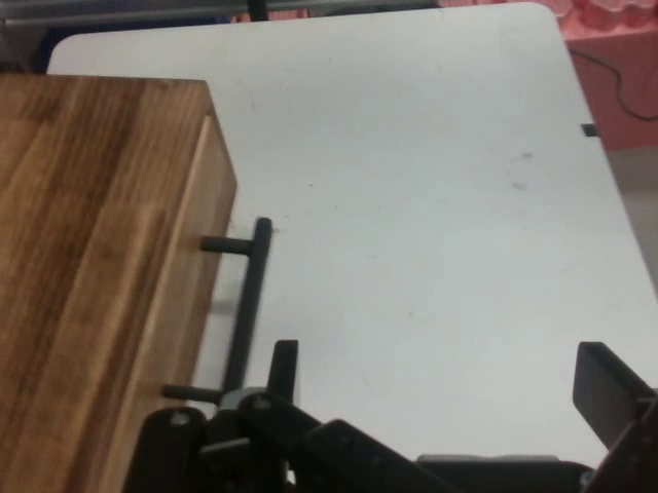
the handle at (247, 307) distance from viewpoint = 472 mm
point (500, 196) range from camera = 607 mm
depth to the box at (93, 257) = 428 mm
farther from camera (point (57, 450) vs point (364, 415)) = Point (364, 415)
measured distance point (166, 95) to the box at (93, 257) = 155 mm
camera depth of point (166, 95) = 507 mm
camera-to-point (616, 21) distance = 1095 mm
